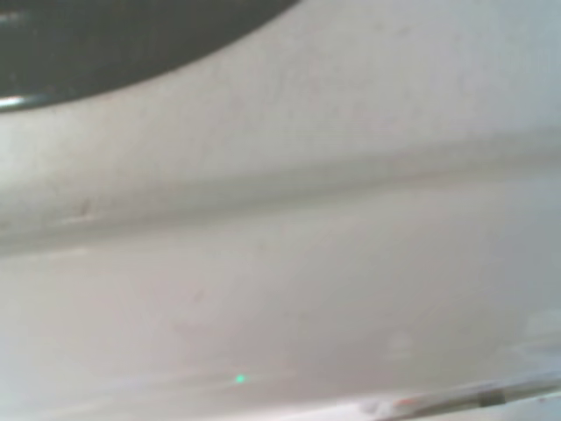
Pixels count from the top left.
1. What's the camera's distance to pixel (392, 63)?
8.2 cm.
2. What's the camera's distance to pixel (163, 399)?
7.7 cm.
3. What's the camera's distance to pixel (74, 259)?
7.4 cm.
